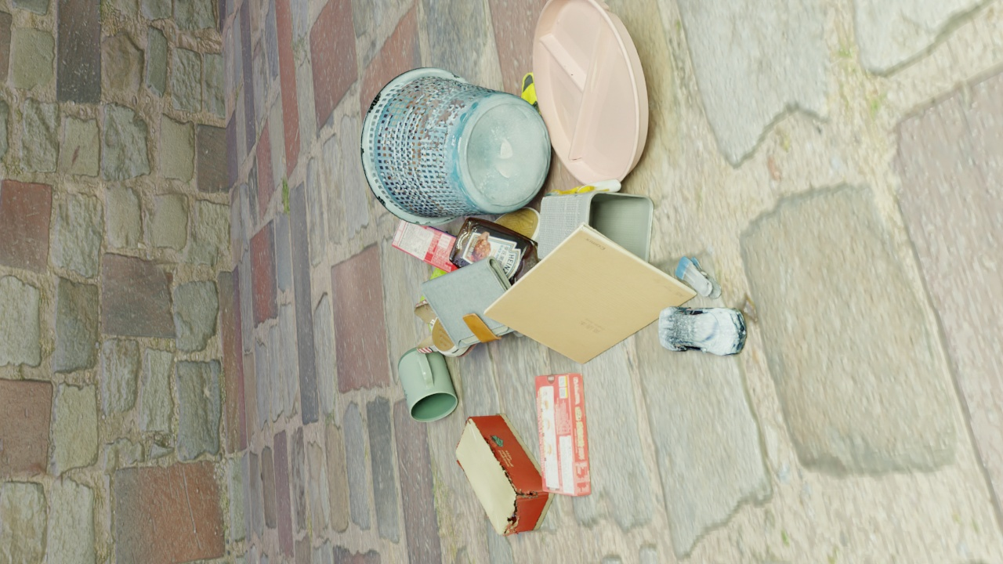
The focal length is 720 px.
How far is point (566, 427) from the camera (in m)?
0.920
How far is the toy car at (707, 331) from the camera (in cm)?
73.4
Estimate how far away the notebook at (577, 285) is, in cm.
81.5
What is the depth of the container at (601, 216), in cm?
84.2
